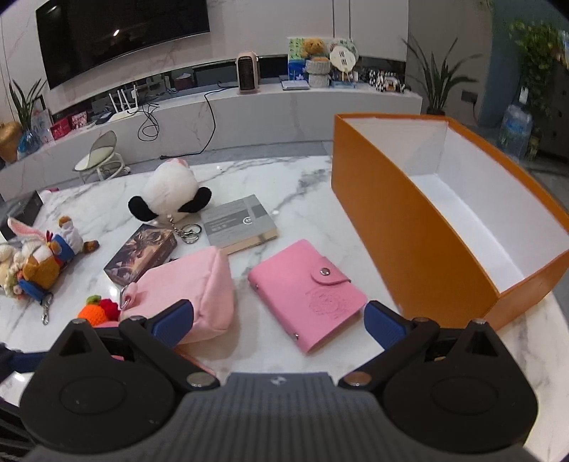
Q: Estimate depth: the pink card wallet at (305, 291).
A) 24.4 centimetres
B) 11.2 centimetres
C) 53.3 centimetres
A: A)
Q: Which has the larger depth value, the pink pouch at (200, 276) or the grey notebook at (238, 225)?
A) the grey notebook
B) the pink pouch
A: A)
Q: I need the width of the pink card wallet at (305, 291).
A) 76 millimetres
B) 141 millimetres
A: A)
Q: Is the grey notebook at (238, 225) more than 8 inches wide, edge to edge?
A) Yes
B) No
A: B)
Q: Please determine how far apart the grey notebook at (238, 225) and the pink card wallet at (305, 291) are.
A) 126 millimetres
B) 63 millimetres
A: A)
